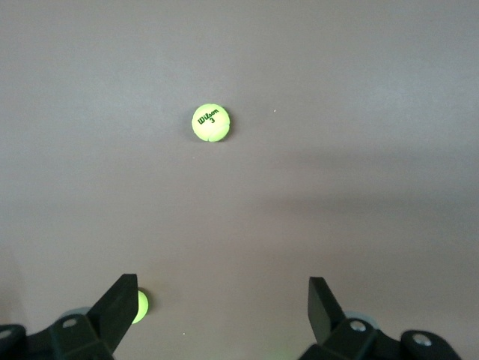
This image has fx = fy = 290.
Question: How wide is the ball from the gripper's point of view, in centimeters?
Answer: 7.1 cm

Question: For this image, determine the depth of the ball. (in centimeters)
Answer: 50.9 cm

